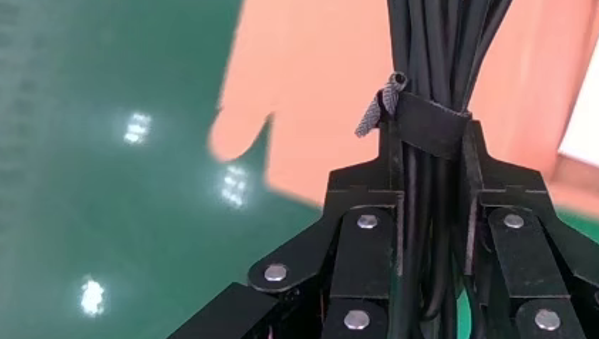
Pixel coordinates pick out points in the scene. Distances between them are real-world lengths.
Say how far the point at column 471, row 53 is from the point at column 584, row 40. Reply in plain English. Estimated: 205 mm.
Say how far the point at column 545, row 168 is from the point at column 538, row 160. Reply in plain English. Estimated: 7 mm.
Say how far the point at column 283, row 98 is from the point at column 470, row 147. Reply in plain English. Estimated: 294 mm.
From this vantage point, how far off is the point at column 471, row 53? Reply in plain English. That's 143 mm.
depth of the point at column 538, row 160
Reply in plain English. Roughly 317 mm from the viewpoint.
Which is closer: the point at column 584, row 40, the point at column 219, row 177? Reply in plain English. The point at column 584, row 40, it seems.
